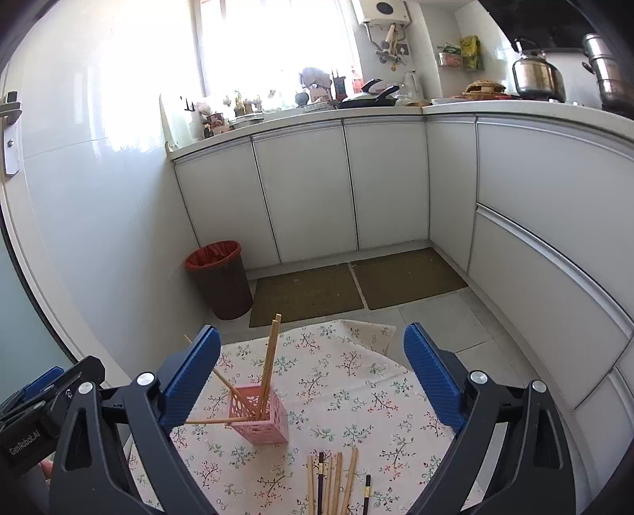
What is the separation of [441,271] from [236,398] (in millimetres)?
1084

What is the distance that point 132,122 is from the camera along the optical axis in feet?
2.057

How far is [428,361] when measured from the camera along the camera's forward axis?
0.083m

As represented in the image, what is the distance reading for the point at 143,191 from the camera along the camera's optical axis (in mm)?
735

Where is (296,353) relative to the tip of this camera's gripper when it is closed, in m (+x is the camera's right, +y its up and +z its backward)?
(-0.037, -0.164, -0.376)

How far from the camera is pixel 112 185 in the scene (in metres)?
0.556

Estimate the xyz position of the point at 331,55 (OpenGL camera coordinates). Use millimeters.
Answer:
(128, 1423, -1229)

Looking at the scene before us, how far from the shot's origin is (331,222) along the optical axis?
116.5 centimetres

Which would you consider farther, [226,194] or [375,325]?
[226,194]

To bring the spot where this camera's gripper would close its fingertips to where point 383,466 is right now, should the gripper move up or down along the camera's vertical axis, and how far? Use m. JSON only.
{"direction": "down", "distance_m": 0.282}

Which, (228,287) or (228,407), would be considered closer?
(228,407)

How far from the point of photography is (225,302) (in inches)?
40.14

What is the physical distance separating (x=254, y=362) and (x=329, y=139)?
913 mm

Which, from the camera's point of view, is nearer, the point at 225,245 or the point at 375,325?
the point at 375,325

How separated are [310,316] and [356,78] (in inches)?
59.10

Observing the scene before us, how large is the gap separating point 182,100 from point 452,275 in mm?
1718

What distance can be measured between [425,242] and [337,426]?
115.2 centimetres

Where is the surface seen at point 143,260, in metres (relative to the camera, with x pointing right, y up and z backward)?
(-0.596, 0.005, -0.713)

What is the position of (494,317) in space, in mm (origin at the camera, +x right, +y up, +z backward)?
(729, -223, -762)

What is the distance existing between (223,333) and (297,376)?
0.648 metres

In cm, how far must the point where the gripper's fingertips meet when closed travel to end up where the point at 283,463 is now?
34.5

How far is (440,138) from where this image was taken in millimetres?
858

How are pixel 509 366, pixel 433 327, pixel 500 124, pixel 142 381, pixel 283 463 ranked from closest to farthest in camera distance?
1. pixel 142 381
2. pixel 283 463
3. pixel 500 124
4. pixel 509 366
5. pixel 433 327

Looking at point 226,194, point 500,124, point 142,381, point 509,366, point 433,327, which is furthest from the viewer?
point 226,194

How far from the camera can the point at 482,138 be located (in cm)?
59.5

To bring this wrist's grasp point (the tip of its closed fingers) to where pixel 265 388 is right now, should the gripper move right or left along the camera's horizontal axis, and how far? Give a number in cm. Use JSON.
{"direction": "left", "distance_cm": 7.5}

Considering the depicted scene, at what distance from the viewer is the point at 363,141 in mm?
978
